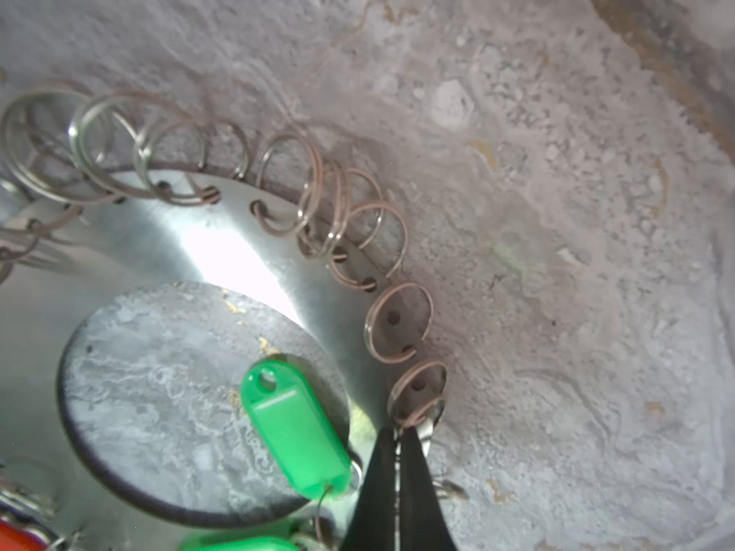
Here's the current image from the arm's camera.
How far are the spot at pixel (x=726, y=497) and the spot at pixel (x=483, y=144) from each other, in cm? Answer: 17.1 centimetres
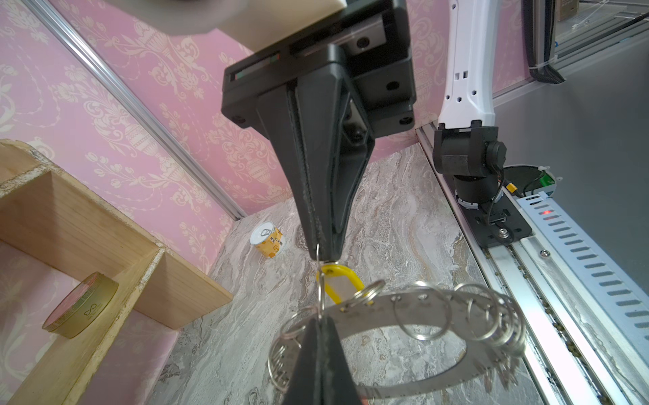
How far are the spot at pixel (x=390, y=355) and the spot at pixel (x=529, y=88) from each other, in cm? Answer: 64.3 centimetres
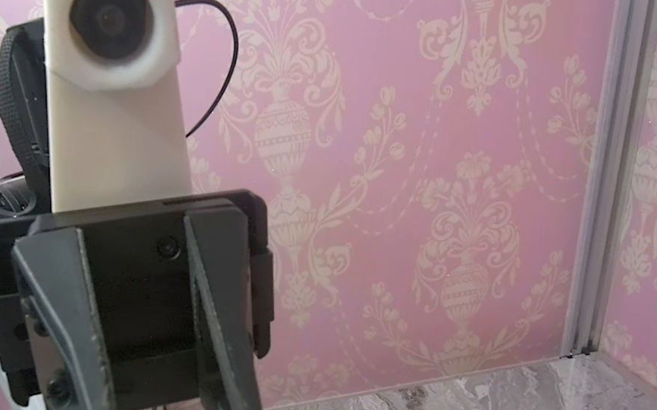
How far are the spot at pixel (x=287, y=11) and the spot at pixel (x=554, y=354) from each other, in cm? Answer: 71.9 centimetres
